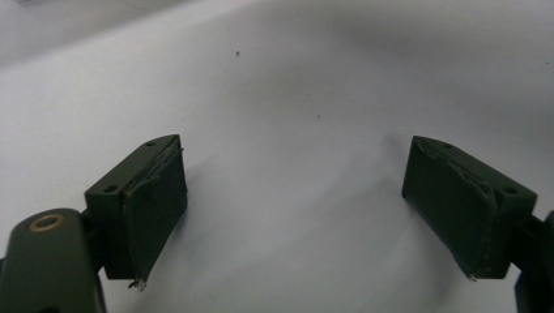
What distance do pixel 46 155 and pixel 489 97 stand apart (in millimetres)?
185

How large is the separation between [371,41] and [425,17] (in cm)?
3.7

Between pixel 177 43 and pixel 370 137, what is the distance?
0.325 ft

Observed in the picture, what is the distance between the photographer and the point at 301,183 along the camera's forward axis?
0.104 metres

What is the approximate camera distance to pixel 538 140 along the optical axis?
11.5 cm

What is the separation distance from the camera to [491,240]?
0.209 ft

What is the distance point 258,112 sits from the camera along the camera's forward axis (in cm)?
11.8

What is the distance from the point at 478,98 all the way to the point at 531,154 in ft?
0.099

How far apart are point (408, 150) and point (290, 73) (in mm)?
60

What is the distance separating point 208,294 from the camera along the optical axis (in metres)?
0.087

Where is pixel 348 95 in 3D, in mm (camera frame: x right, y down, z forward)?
(31, -26, 123)

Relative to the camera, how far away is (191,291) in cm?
8.8

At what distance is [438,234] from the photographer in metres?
0.078

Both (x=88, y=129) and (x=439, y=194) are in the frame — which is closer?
(x=439, y=194)

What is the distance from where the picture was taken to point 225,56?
0.131m

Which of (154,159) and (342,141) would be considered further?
(342,141)

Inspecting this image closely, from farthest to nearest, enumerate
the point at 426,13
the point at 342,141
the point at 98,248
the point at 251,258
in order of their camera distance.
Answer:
the point at 426,13, the point at 342,141, the point at 251,258, the point at 98,248

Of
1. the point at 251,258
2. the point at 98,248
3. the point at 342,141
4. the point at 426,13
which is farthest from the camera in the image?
the point at 426,13

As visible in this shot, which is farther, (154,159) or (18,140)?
(18,140)

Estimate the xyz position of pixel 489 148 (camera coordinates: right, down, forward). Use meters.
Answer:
(0.086, -0.003, 0.113)

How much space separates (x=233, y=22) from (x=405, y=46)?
8.6 cm

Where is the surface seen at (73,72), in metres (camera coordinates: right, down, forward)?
(-0.090, -0.038, 0.126)

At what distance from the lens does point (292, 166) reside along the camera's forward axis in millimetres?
107
